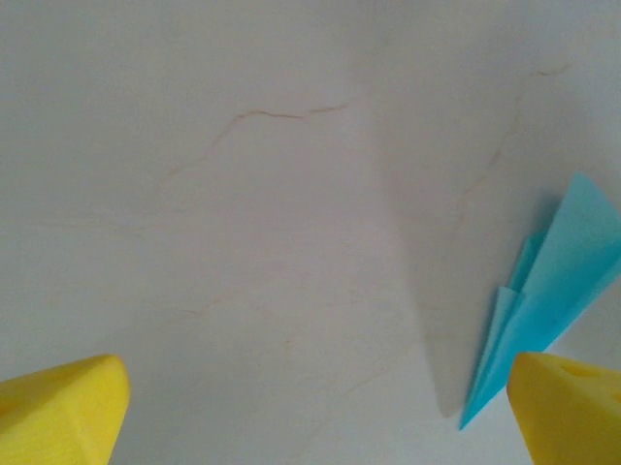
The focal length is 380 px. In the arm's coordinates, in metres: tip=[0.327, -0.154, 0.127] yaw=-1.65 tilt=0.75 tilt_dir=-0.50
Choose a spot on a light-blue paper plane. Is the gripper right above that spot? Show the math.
Light-blue paper plane: at (568, 263)
Spot straight below the gripper: (239, 346)
Error right in the image ~ 0.225 m
Error up in the image ~ 0.050 m
Image right, in the arm's axes = (cos(yaw), sin(yaw)) = (cos(-1.65), sin(-1.65)) = (-0.079, -0.997)
Image up, in the arm's axes = (-sin(yaw), cos(yaw)) = (0.997, -0.079)
Move = error right * image right + error up * image up = 0.225 * (-0.079, -0.997) + 0.050 * (0.997, -0.079) = (0.032, -0.228) m
New position = tip + move = (0.327, -0.154) + (0.032, -0.228) = (0.359, -0.382) m
Length of the move = sqrt(0.032**2 + (-0.228)**2) = 0.230 m
Lined up (within 0.02 m)? 0.230 >= 0.02, so no
